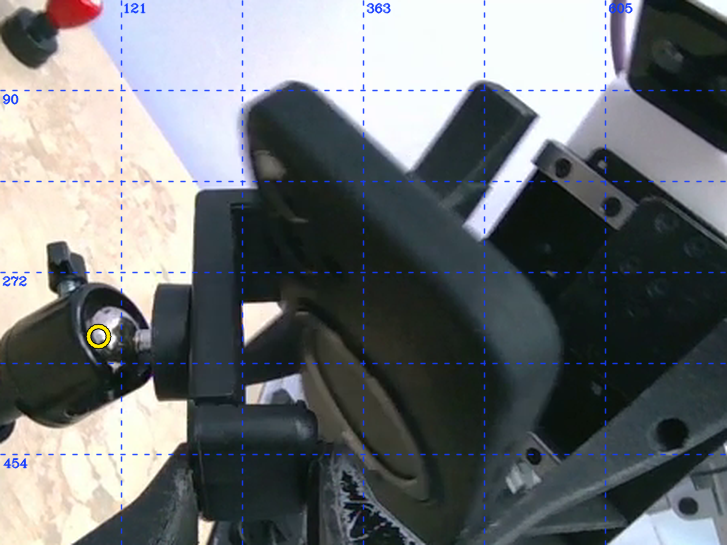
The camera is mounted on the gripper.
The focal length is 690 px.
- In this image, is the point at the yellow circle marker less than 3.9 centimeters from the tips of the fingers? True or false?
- false
